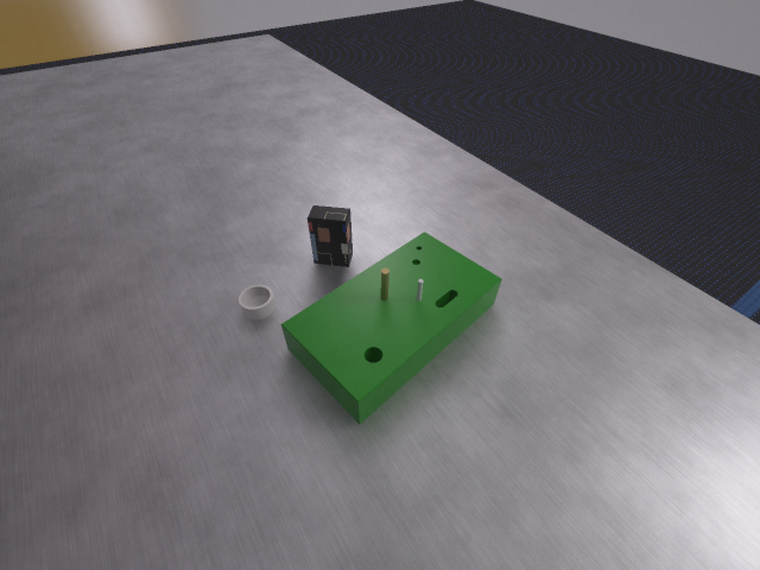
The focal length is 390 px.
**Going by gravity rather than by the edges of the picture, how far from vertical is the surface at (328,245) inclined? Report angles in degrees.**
0

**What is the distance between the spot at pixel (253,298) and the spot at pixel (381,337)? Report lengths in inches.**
6

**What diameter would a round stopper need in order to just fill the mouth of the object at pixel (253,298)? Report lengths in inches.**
1

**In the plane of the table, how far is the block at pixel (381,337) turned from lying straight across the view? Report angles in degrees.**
44

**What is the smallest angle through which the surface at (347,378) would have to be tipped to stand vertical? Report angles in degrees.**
89

